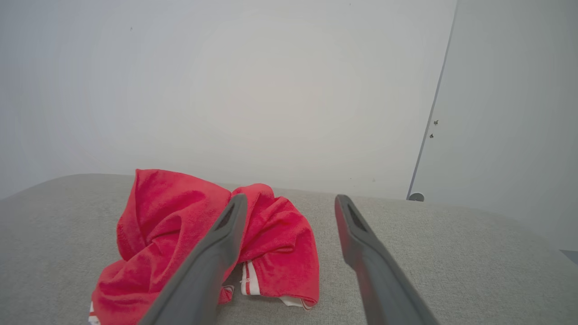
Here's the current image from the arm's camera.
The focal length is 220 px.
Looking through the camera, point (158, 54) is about 573 mm away.
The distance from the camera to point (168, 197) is 197 mm.
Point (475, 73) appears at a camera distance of 524 mm.
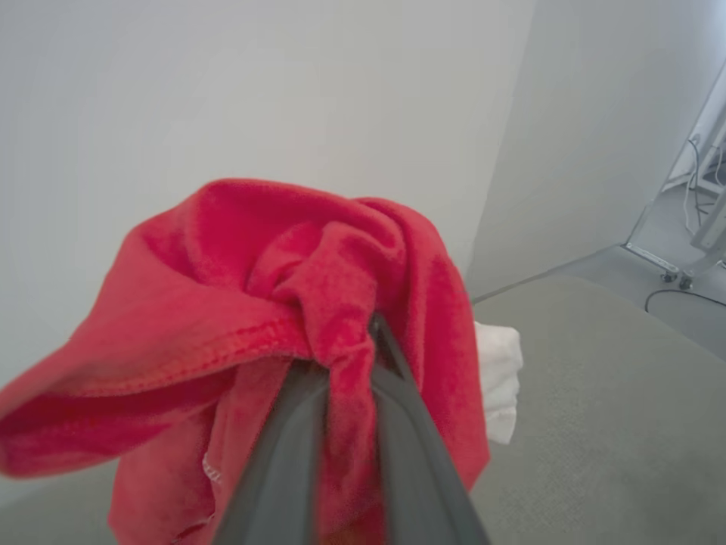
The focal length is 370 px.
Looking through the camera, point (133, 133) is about 363 mm away.
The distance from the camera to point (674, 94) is 909 mm.
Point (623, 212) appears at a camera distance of 1132 mm.
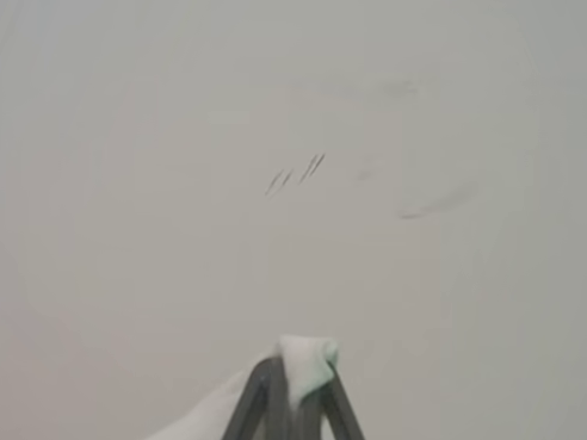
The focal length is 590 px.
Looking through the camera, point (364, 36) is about 345 mm away.
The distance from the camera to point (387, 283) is 340 mm.
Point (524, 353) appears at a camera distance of 354 mm.
